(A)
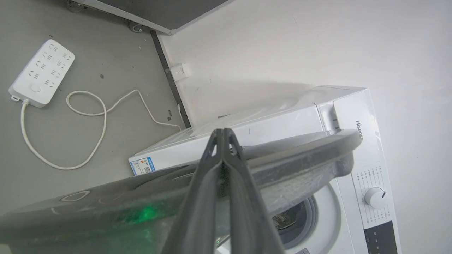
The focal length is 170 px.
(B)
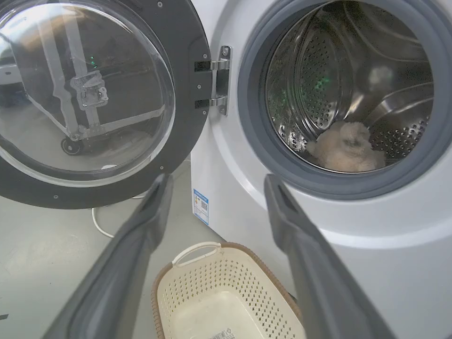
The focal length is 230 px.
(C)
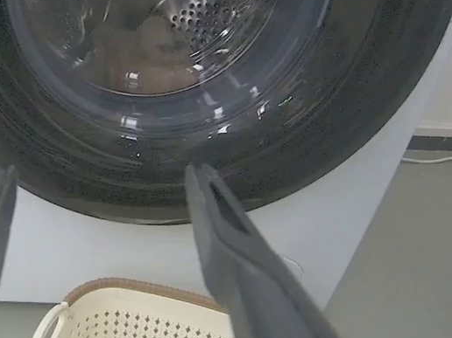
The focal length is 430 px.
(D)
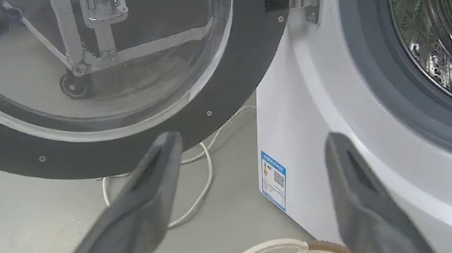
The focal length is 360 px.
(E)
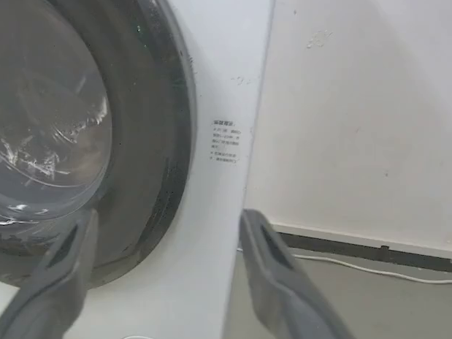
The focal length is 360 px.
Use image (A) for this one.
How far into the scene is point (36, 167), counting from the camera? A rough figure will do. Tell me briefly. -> Maybe 458 millimetres.
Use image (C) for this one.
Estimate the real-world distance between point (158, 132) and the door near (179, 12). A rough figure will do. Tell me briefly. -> Estimated: 133 millimetres.
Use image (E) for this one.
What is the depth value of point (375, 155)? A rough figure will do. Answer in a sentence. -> It's about 945 millimetres away.
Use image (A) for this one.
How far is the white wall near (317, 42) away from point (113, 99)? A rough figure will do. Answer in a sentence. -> It comes to 1080 millimetres.
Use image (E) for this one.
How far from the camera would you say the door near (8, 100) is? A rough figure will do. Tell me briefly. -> Depth: 452 millimetres.
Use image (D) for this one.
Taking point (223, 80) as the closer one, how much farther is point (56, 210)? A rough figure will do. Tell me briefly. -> 346 millimetres more distance.
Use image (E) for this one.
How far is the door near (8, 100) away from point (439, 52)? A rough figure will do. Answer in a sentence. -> It's about 858 millimetres.
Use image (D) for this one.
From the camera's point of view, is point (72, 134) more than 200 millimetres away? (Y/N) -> Y
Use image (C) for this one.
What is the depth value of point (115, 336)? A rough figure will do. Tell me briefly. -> Depth: 558 millimetres.
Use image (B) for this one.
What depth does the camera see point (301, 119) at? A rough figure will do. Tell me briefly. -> Looks like 781 millimetres.
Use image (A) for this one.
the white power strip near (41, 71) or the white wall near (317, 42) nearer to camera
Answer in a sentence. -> I'd say the white power strip.
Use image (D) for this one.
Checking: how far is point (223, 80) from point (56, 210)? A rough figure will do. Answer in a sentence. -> The distance is about 560 millimetres.
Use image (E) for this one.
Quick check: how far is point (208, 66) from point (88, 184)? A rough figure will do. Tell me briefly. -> Straight line: 238 millimetres.
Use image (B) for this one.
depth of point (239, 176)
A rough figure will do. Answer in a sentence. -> Its depth is about 557 millimetres.
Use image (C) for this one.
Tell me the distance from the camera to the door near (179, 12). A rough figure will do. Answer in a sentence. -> It's about 453 millimetres away.
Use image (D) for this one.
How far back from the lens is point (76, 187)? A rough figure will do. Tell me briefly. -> 859 millimetres.
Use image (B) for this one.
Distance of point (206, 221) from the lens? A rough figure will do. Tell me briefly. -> Looks like 731 millimetres.
